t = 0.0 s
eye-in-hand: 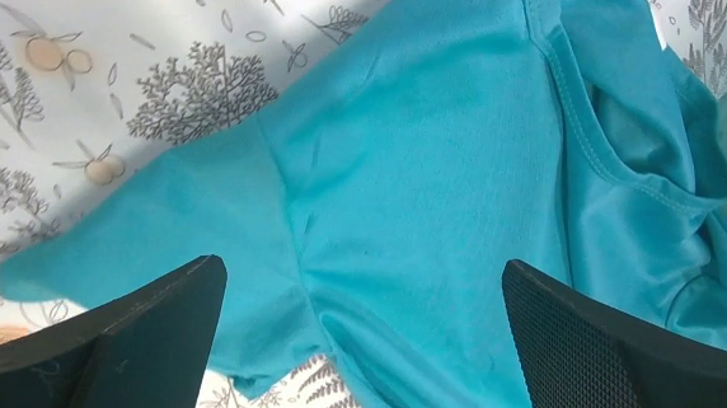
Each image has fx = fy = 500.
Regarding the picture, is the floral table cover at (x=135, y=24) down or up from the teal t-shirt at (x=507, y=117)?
up

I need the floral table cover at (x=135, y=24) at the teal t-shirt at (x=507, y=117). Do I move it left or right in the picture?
right

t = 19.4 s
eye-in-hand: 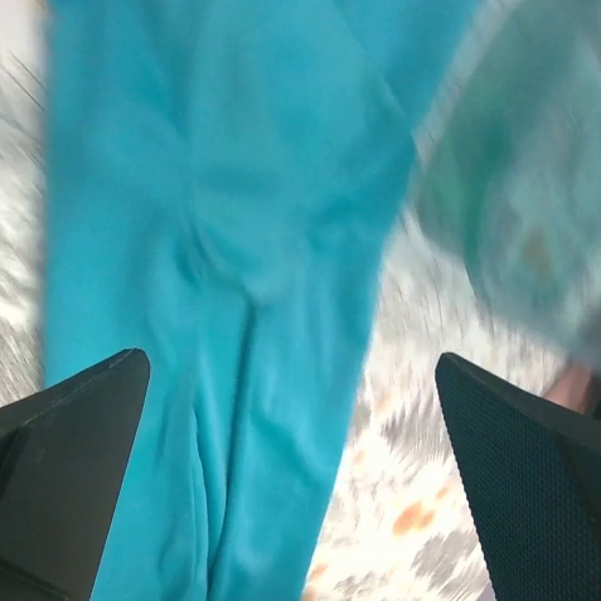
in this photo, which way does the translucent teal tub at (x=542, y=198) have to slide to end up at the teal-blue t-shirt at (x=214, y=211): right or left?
left

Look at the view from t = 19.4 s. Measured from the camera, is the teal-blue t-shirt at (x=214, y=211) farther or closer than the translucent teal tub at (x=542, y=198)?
closer

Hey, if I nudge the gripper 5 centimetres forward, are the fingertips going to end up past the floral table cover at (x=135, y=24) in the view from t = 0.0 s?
no

